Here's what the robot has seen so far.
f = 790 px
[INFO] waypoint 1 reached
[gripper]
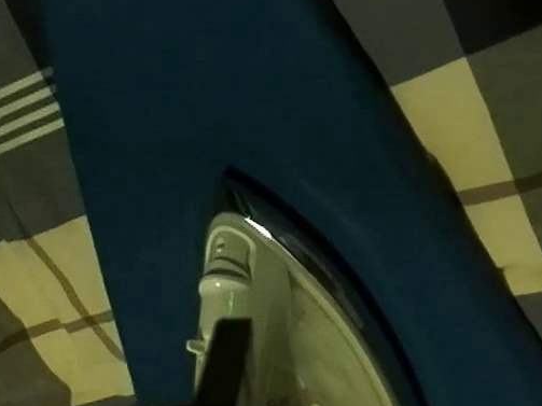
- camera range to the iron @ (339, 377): 0.46 m
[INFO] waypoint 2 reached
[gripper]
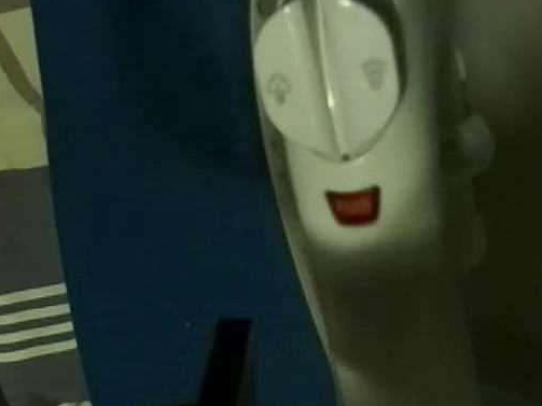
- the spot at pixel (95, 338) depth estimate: 0.34 m
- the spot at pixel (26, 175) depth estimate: 0.36 m
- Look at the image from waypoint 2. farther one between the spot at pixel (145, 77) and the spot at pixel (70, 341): The spot at pixel (70, 341)
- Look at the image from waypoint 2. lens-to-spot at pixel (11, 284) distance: 0.39 m
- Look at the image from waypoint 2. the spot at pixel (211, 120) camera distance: 0.30 m
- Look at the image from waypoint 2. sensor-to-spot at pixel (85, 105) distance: 0.31 m
